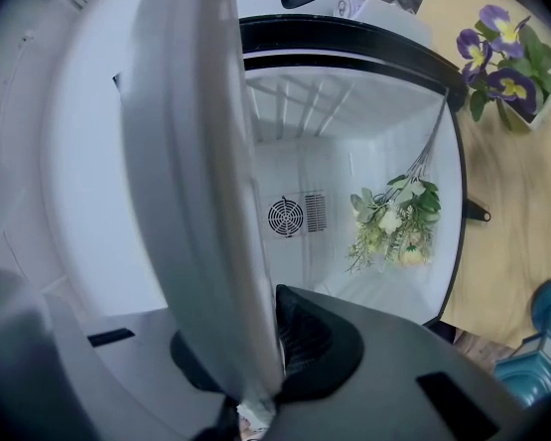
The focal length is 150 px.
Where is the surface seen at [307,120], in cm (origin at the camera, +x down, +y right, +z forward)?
(-17.5, 5.7, 23.3)

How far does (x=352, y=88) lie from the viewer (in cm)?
14.3

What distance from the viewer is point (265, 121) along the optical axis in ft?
0.719

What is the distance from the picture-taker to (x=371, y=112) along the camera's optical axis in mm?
203

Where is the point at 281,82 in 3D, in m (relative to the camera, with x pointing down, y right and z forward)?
(-0.154, 0.008, 0.132)

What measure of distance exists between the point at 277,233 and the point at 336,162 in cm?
22.8

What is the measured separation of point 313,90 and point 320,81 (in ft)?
0.056

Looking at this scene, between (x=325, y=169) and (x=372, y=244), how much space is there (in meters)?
0.203

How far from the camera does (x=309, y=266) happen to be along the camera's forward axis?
38.3cm

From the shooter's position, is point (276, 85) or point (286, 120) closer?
point (276, 85)

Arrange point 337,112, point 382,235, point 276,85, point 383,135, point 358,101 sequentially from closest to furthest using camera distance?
1. point 276,85
2. point 358,101
3. point 337,112
4. point 382,235
5. point 383,135

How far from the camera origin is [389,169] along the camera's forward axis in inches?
13.33

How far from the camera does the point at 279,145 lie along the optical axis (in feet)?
1.057

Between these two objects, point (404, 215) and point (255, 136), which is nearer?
point (404, 215)

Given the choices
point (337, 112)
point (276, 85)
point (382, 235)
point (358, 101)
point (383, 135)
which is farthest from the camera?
point (383, 135)

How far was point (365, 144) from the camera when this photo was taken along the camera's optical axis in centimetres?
34.1

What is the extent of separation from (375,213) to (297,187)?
0.177m

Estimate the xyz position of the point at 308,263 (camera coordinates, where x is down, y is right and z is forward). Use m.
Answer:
(0.113, 0.086, 0.381)

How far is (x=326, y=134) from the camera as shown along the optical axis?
0.302 metres

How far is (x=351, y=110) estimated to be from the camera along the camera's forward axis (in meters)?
0.200

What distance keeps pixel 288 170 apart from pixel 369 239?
230 millimetres

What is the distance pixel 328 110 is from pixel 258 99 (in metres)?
0.116

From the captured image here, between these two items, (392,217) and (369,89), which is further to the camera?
(392,217)
